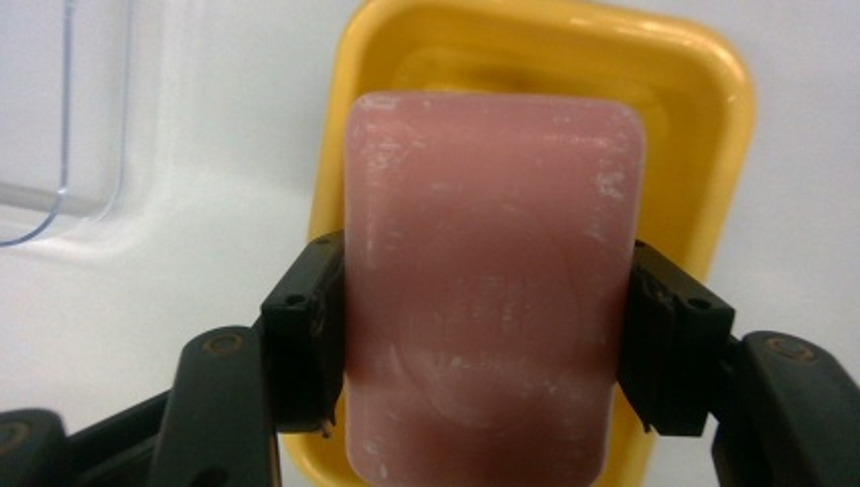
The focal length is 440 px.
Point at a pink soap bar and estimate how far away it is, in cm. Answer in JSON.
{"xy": [493, 177], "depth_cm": 6.6}
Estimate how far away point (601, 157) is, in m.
0.065
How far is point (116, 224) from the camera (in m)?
0.145
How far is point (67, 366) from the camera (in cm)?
15.6
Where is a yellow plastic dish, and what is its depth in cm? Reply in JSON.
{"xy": [510, 45], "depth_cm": 10.2}
